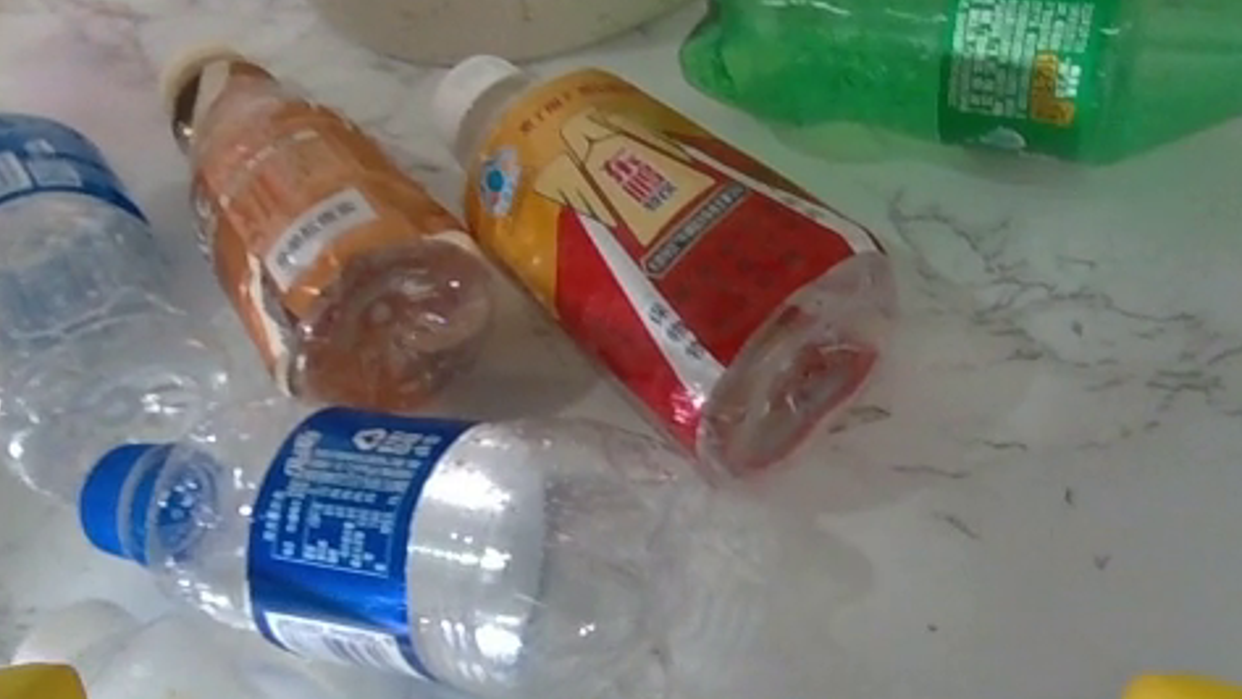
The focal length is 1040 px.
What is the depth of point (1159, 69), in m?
0.208
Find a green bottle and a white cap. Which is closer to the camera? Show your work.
Green bottle: at (1072, 22), depth ≈ 21.2 cm
White cap: at (458, 93), depth ≈ 27.4 cm
Compare the depths: 21.2 < 27.4
Answer: green bottle
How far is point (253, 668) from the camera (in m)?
0.210
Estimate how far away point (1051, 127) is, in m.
0.226
